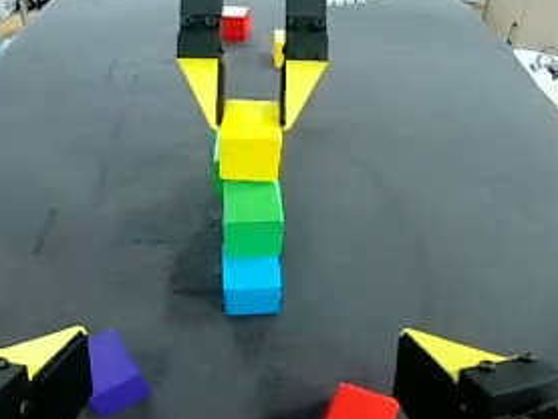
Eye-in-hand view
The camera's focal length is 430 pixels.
Calling sorted(objects, key=lambda o: o.y) on pixel coordinates with y pointing down, which is last, the green cube located at (x=250, y=202) or the purple cube located at (x=121, y=383)?
the purple cube
Seen from in front of a backlit sign showing this photo, does the purple cube located at (x=121, y=383) appear to the left or right of the yellow cube located at (x=250, y=140)?
left
To decrease the gap between the green cube located at (x=250, y=202) and the purple cube located at (x=121, y=383) by moving only the green cube located at (x=250, y=202), do I sweep it left or right in the image?
left
